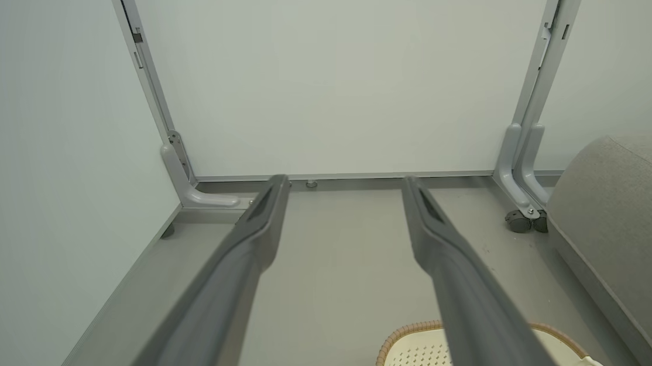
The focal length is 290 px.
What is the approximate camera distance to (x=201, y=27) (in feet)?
2.364

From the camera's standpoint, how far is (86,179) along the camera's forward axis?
529 mm

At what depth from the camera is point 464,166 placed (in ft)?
3.032

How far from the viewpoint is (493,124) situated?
840mm

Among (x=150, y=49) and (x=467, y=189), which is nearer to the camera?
(x=150, y=49)

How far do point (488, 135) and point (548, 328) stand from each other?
60.2 centimetres

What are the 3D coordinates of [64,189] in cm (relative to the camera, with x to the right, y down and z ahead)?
(-44.6, 1.0, 48.1)

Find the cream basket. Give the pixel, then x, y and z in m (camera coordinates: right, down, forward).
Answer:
[407, 359], at (0.132, 0.287, 0.446)

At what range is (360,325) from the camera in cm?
60.7

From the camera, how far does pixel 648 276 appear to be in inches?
16.25

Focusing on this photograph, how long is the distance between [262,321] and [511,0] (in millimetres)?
955

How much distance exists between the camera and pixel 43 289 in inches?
17.24

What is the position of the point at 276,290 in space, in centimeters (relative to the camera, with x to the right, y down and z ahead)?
(-11.9, 26.3, 69.1)

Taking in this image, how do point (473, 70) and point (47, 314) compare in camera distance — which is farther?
point (473, 70)

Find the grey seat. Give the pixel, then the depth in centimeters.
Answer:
(635, 214), 44.8 centimeters

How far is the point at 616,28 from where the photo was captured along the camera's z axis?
0.673 meters

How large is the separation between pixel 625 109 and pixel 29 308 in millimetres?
1472

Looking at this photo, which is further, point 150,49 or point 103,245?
point 150,49

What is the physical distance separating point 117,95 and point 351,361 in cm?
72.8
